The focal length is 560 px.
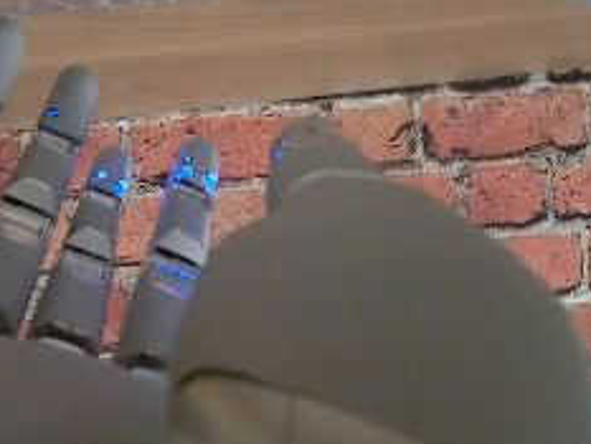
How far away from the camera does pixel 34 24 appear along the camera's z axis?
278 millimetres

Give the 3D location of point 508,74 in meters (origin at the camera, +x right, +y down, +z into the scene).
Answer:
(0.198, -0.138, 0.665)

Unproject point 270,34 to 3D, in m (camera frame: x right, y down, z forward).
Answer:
(-0.019, -0.115, 0.386)

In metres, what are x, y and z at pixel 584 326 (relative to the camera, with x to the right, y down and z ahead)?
(0.275, 0.097, 0.707)

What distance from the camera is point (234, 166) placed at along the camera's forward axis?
565 millimetres

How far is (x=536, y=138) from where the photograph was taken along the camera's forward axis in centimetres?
69.2

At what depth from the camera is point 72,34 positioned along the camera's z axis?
0.30m

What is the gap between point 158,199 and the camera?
53.6 cm

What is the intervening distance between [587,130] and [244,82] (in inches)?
15.78

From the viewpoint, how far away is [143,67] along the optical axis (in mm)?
389

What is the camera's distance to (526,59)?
60.9cm

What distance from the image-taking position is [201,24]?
339 mm

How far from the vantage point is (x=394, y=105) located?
2.074ft
